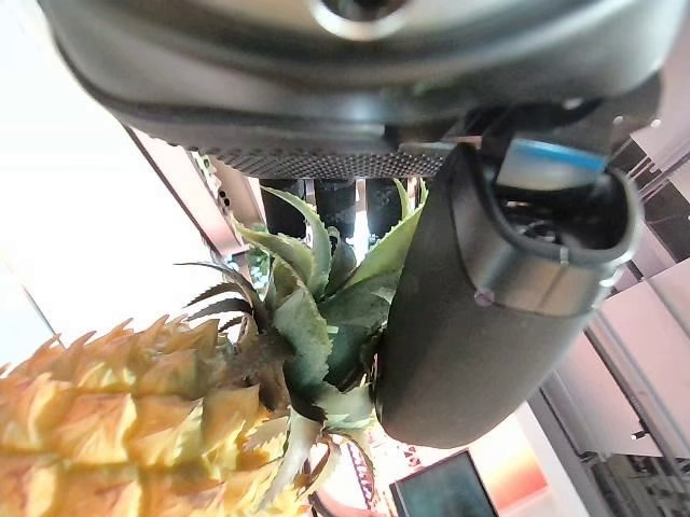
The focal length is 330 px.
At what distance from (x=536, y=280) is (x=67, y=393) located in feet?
0.36

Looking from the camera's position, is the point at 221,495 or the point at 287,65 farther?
the point at 221,495

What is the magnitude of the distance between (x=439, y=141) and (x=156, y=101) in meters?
0.05

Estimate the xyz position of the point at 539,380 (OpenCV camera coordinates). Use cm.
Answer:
(4.0, 2.4, 7.3)

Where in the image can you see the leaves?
[313, 323]

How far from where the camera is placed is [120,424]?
0.271 ft

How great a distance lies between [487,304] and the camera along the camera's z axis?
5.5 cm

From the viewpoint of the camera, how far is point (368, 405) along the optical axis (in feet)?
0.32

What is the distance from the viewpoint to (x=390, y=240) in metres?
0.09

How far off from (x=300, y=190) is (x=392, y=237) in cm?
4.3

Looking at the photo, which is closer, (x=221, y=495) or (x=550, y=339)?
(x=550, y=339)

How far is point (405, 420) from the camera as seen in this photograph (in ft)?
0.29

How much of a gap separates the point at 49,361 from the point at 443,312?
0.11 meters

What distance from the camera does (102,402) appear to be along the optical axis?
3.29 inches

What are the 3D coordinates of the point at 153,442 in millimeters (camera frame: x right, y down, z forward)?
(-52, 43, 83)

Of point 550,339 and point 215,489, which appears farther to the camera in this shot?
point 215,489

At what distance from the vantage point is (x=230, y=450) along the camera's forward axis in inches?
3.48

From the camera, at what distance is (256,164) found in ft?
0.24
